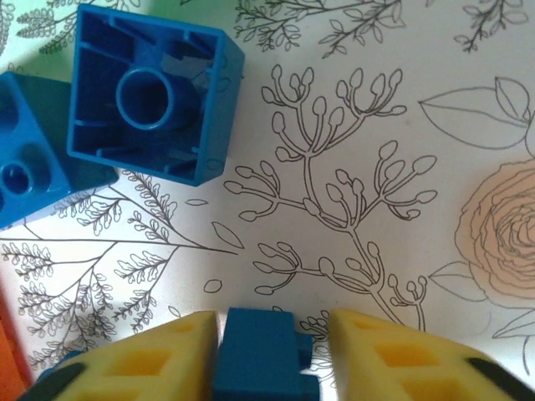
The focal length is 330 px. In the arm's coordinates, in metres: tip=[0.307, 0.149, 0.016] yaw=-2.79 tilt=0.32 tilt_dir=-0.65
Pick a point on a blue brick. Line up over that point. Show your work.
Blue brick: pixel (260, 352)
Spot straight below the gripper: (274, 324)
Error right in the image: about -0.001 m
Error up in the image: about 0.000 m
Image right, in the arm's axes = (cos(yaw), sin(yaw)) = (cos(-2.79), sin(-2.79)) = (-0.939, -0.344)
Image up, in the arm's axes = (-sin(yaw), cos(yaw)) = (0.344, -0.939)
Move = error right * image right + error up * image up = -0.001 * (-0.939, -0.344) + 0.000 * (0.344, -0.939) = (0.001, 0.000) m
Target = tip + move = (0.307, 0.149) + (0.001, 0.000) = (0.308, 0.149) m
Distance to move = sqrt(0.001^2 + 0.000^2) = 0.001 m
Lined up before moving (within 0.02 m)? 0.001 < 0.02, so yes
